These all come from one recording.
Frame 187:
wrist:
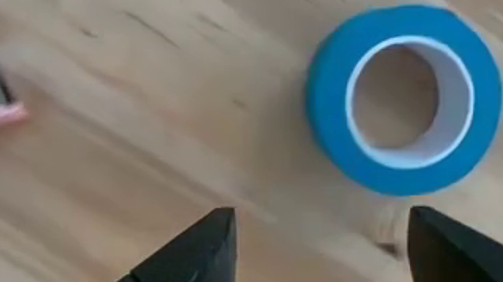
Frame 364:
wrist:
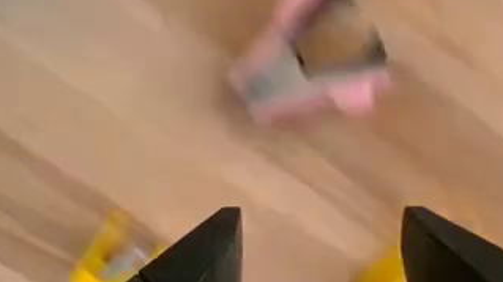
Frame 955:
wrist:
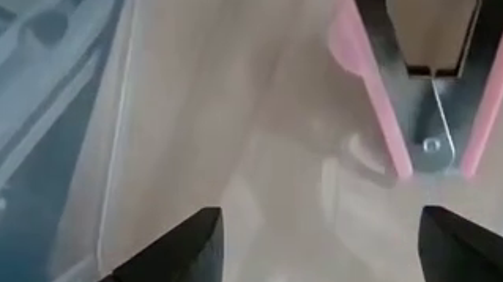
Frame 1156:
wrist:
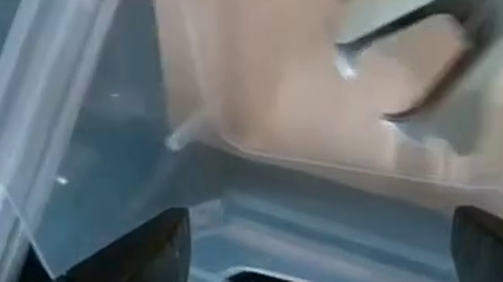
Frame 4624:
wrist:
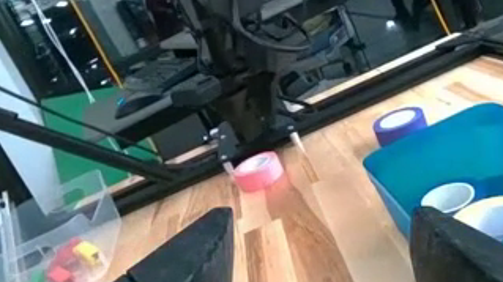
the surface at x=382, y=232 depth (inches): 17.7
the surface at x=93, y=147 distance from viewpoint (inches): 29.9
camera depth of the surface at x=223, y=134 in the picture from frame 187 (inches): 7.2
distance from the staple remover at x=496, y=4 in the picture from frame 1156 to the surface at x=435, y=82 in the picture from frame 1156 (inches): 1.4
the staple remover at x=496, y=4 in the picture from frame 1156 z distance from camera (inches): 4.9
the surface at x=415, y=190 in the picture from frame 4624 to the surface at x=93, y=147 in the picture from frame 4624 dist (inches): 19.2
